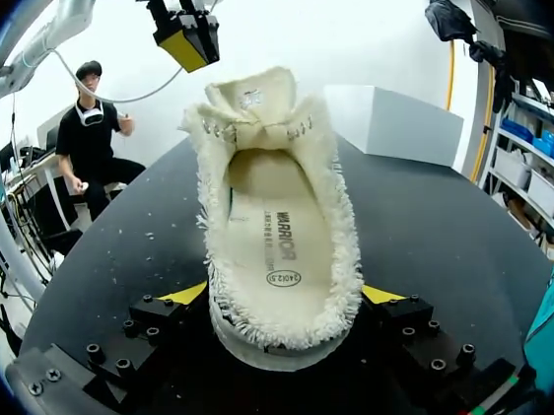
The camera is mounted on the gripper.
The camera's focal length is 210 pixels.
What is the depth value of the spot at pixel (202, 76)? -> Somewhere near 118.6cm.
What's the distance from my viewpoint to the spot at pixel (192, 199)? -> 21.2cm from the camera.
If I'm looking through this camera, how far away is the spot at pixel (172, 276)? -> Estimated at 12.4cm.
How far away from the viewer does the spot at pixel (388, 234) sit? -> 17.1cm from the camera.
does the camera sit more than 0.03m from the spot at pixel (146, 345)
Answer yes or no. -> Yes
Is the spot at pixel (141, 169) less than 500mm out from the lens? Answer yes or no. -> No
